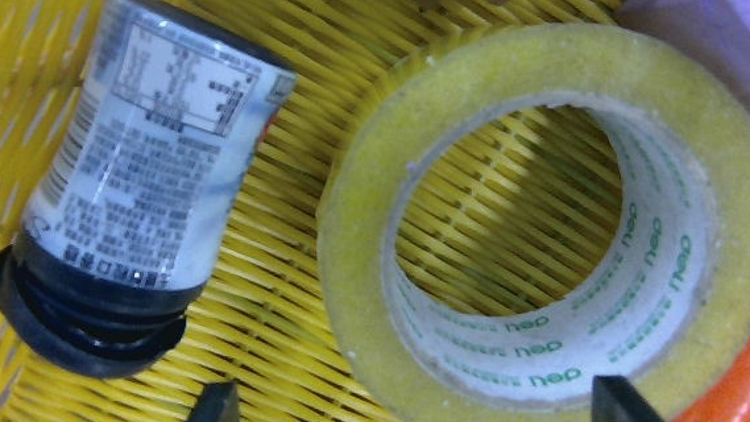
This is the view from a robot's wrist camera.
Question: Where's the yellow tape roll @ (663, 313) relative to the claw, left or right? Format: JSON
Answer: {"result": "right"}

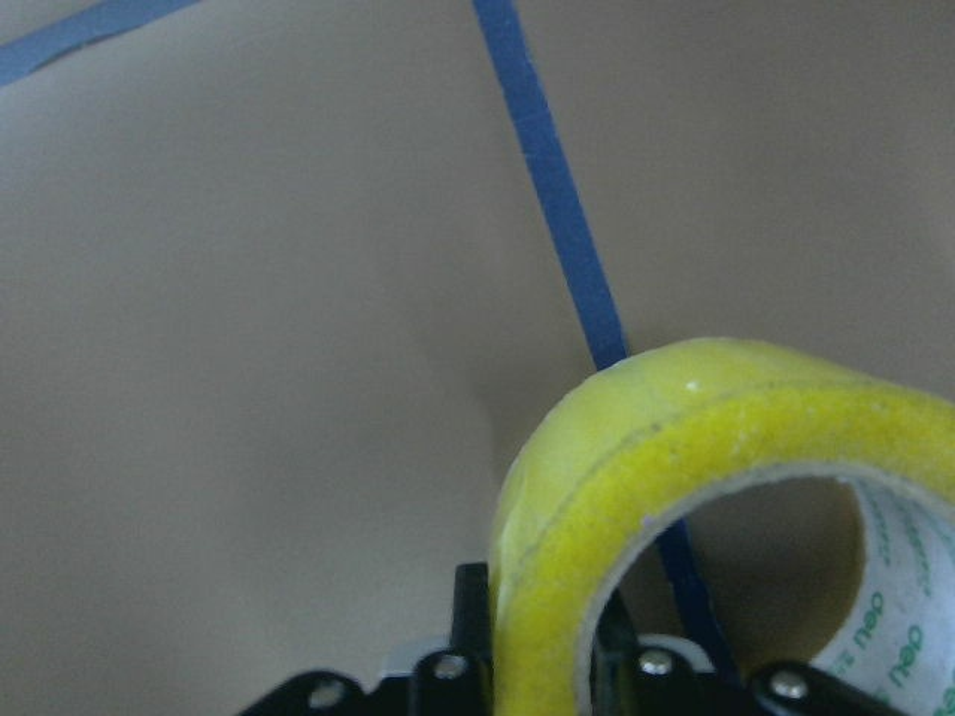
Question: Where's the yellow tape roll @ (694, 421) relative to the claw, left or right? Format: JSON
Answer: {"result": "right"}

